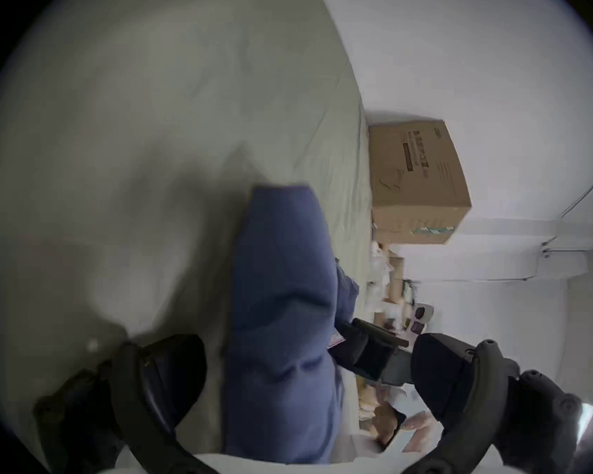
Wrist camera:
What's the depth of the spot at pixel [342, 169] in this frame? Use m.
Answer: 0.317
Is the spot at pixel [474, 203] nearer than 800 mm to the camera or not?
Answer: No.
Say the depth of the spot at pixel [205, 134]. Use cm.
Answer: 7.9
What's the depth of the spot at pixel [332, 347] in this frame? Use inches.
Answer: 6.6
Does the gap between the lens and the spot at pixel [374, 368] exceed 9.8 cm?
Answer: Yes.
